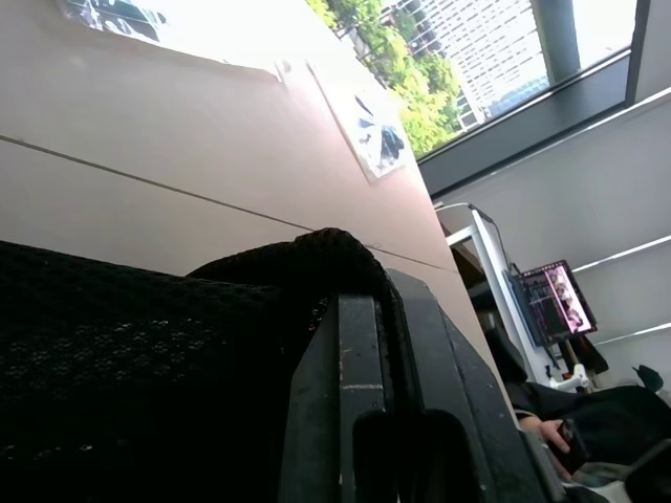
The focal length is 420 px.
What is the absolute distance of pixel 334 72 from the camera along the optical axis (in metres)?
0.585

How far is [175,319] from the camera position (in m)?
0.095

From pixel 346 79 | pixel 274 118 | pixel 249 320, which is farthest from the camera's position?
pixel 346 79

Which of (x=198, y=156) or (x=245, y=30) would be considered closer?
(x=198, y=156)

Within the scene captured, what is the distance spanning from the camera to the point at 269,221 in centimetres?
29.1

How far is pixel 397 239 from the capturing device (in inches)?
20.68

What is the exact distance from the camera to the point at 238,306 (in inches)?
3.73

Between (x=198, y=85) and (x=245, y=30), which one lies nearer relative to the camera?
(x=198, y=85)

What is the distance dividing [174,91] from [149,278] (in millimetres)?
200

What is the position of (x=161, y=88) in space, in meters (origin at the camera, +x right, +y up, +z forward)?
(-0.106, 0.100, 0.250)

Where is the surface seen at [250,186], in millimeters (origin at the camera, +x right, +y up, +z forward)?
(-60, 47, 289)

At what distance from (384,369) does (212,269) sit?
74 millimetres

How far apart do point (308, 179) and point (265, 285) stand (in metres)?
0.288

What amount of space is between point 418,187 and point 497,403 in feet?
2.288

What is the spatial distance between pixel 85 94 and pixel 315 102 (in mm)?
308

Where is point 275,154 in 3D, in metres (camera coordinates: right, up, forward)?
(-0.050, 0.081, 0.340)

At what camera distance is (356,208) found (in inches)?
17.83

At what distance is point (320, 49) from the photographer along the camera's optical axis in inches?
22.54

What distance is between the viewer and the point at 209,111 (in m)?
0.283

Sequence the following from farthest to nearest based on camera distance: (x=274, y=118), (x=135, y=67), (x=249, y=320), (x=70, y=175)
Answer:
(x=274, y=118) → (x=135, y=67) → (x=70, y=175) → (x=249, y=320)

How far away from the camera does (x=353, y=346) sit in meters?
0.066

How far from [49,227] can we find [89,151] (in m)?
0.047

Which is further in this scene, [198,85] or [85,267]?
[198,85]
